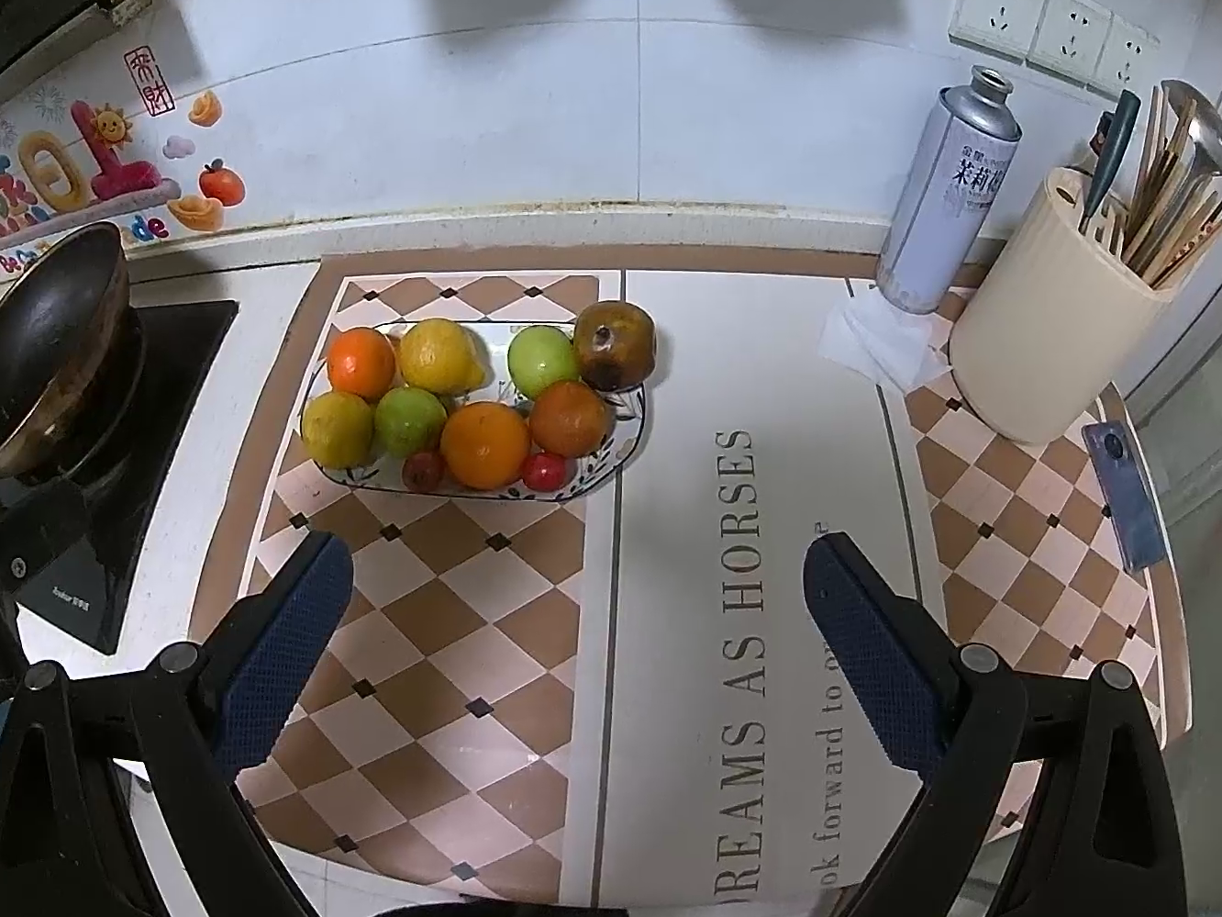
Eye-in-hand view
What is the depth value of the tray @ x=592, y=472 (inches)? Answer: About 15.8 in from the camera.
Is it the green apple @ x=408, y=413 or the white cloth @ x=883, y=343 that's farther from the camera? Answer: the white cloth
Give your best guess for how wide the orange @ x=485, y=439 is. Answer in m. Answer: My estimate is 0.062 m.
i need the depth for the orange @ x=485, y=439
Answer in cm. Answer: Around 37.8 cm.
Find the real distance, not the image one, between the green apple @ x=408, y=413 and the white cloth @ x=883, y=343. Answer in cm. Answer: Around 40.5 cm, point to point.
